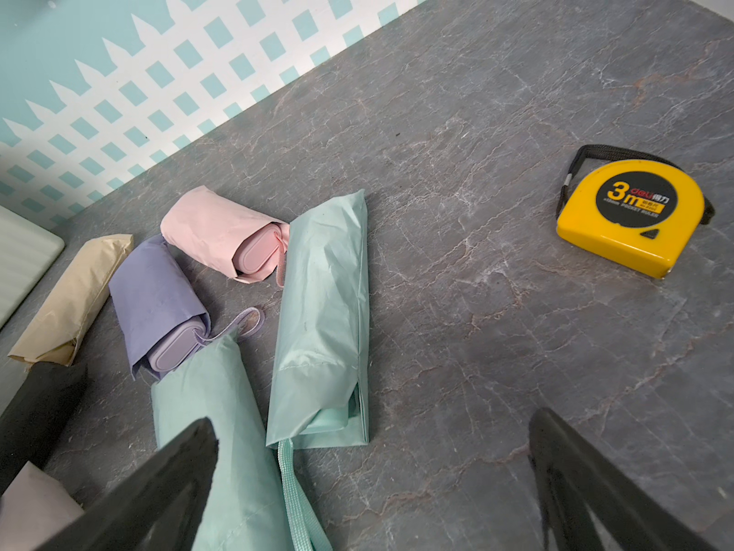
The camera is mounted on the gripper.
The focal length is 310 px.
[INFO] the surface at (111, 199) depth estimate (mm): 579
[INFO] sensor-to-yellow tape measure located at (629, 217) distance (mm): 169
[INFO] closest between the mint sleeve located at (324, 328) and the surface at (141, 30): mint sleeve located at (324, 328)
